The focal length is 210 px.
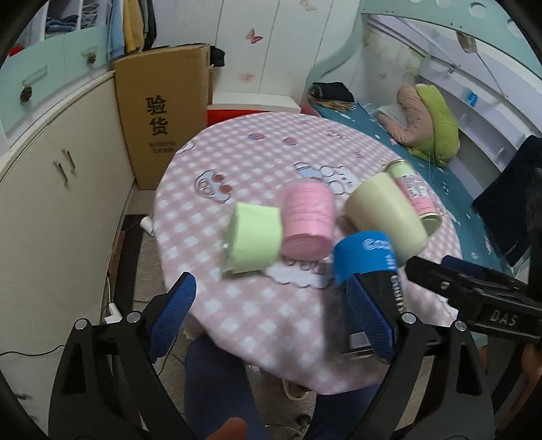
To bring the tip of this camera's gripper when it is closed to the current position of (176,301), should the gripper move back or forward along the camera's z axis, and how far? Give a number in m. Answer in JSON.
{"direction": "back", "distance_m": 0.044}

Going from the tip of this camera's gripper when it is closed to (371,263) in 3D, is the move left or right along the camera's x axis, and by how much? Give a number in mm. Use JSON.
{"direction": "right", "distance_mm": 86}

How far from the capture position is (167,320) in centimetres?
7.5

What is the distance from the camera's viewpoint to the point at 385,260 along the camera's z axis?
6.35 inches

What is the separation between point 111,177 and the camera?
30.91 inches

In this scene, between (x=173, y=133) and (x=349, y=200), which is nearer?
(x=349, y=200)

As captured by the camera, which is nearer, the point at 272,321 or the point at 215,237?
the point at 272,321

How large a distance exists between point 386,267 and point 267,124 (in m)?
0.38

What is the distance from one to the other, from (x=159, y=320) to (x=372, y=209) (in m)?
0.22

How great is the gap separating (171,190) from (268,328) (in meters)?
0.21

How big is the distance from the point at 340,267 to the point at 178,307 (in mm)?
145

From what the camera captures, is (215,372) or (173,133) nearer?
(215,372)

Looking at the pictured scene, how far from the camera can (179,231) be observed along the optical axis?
222 millimetres

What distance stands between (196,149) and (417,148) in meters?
1.55

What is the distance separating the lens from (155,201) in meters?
0.24

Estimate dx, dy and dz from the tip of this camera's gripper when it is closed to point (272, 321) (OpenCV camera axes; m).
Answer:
(0.001, 0.062, 0.046)

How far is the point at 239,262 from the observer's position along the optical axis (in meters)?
0.17

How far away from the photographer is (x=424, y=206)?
0.23m

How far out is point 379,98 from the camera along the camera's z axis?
160.9 centimetres

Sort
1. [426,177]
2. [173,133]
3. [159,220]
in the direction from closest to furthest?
[159,220] < [173,133] < [426,177]

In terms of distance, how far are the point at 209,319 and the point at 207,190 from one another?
0.17 metres

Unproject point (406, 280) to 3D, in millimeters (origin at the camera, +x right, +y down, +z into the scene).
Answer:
(180, 84, 225)

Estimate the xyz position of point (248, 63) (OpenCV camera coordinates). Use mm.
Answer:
(-174, -1175, 1260)

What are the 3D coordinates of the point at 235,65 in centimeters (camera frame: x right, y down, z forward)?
(-27.2, -115.5, 125.8)

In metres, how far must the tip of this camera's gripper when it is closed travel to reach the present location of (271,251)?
0.05

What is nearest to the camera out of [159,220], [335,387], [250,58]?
[335,387]

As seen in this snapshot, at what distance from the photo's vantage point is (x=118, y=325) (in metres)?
0.06
